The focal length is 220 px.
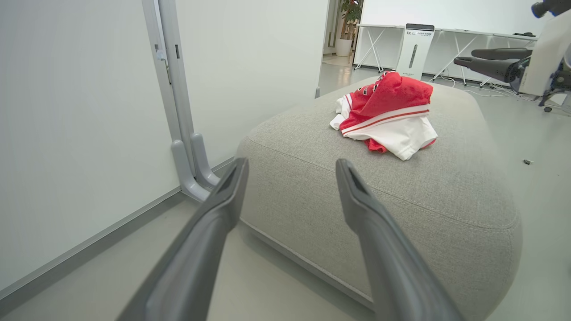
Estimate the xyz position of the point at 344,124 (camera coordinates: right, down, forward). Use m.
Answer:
(0.115, -0.060, 0.431)

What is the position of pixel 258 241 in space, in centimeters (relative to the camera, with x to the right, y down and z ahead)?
(-7.7, 24.0, 60.3)

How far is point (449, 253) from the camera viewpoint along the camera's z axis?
0.937 ft

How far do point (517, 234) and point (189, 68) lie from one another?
74.0 cm

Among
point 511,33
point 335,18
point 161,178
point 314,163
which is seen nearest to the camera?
point 314,163

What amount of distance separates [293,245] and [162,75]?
0.509m

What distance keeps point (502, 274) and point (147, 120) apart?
0.725m

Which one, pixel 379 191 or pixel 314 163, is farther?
pixel 314 163

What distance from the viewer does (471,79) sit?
2818 millimetres

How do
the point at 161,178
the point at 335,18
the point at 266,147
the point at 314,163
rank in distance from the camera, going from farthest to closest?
the point at 335,18
the point at 161,178
the point at 266,147
the point at 314,163

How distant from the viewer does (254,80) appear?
2.694 ft

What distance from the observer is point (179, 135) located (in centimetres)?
62.9

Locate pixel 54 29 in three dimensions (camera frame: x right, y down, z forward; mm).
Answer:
(-397, -216, 346)

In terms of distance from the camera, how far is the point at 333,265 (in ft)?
1.314

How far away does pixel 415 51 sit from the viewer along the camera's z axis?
2.728m

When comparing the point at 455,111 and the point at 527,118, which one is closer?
the point at 455,111

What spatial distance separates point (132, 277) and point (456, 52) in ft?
12.456

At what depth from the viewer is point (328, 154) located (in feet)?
1.284

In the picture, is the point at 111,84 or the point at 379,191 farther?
the point at 111,84

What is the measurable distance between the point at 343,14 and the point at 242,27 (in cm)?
457.0

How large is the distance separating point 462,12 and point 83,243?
3.938 metres

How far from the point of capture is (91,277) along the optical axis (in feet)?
1.577

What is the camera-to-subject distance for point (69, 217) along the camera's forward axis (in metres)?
0.447
